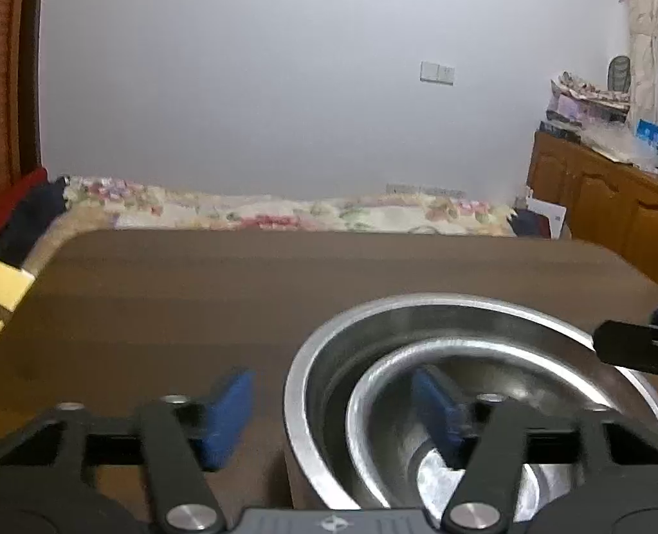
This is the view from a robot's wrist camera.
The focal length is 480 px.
> How far away from the viewer does pixel 66,164 sit, in meters? Tell me briefly.
Estimated at 2.05 metres.
> How far away from the viewer does pixel 170,9 sit, in meters? Tell me briefly.
Estimated at 1.83 metres.
> How far away from the viewer does pixel 262,69 sit, in meters? Tell me briefly.
Estimated at 2.01 metres.
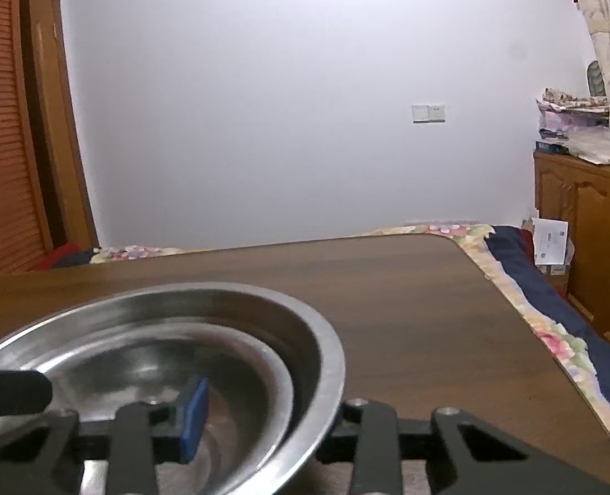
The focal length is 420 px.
> How far away from the viewer does pixel 506,386 sit, in meters? Tell me briefly.
Estimated at 0.19 metres.
> How far away from the viewer does pixel 4,186 sit, in meters? Tell me briefly.
Estimated at 1.05 metres.
> How far away from the viewer does pixel 305,252 sit, in meters? Tell me briefly.
Estimated at 0.45 metres.
